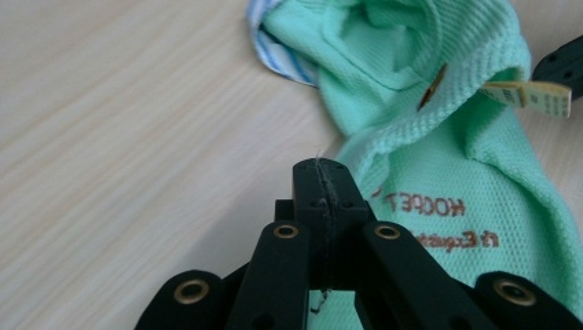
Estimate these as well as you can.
Check the photo: how much farther is the surface at x=212, y=255 than the surface at x=355, y=245?

5.8 centimeters.

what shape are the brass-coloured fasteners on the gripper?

They're round, like small rings.

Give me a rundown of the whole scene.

A black gripper with brass-coloured fasteners is in the foreground, over a light wood-grain surface. A mint green textured fabric item with reddish-brown lettering lies rumpled beneath and beyond it, with some blue-and-white striped fabric at its upper left. A pale yellowish strip sticks out near the right side, next to a dark object at the edge.

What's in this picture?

A black robot gripper over a crumpled mint green piece of fabric on a pale wood-look surface.

Give me the depth of the surface at x=146, y=286.

12.9 centimeters.

Estimate depth: the blue-striped white cloth at x=275, y=55.

18.1 centimeters.

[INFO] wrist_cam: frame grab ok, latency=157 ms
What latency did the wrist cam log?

157 ms

